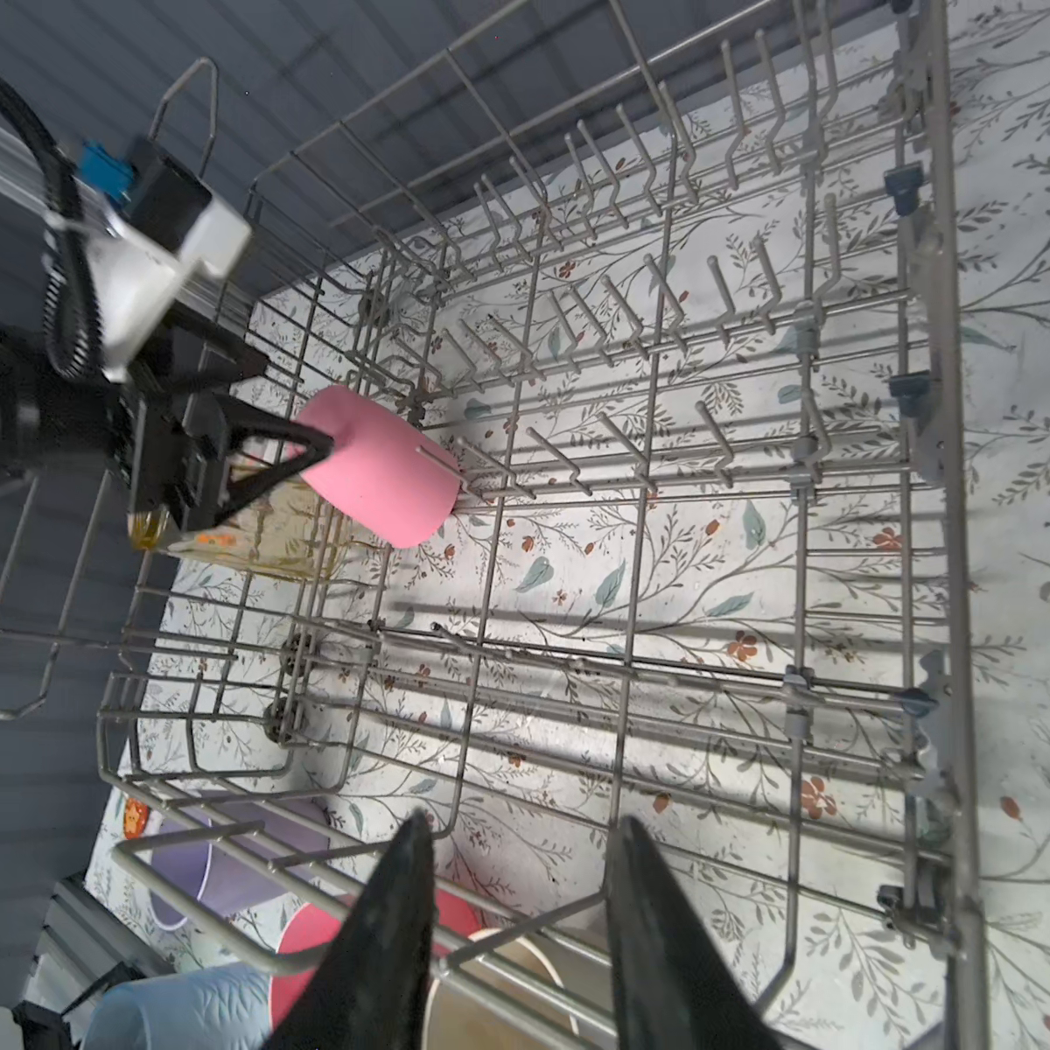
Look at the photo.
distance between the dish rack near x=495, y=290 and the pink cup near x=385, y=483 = 24.0 cm.
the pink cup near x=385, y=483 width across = 7.0 cm.
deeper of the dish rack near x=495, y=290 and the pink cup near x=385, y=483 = The dish rack.
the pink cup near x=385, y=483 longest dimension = 11.7 cm.
